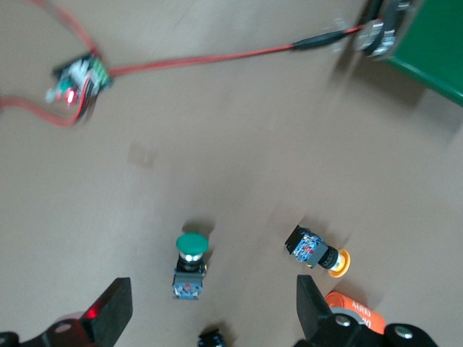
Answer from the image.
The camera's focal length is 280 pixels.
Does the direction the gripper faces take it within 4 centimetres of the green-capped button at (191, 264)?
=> Nope
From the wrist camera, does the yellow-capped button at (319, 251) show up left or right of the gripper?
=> Right
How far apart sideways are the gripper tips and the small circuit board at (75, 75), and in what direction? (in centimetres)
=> 14.6 centimetres to the left
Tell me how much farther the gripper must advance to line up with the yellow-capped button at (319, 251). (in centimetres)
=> ~18.0 centimetres
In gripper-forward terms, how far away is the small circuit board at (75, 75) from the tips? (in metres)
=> ~0.124 metres
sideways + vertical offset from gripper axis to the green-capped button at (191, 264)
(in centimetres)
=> 4.0 centimetres to the left, 5.6 centimetres down
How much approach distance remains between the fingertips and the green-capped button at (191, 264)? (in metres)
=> ~0.163 metres
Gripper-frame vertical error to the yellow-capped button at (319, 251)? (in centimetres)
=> 4.7 centimetres down
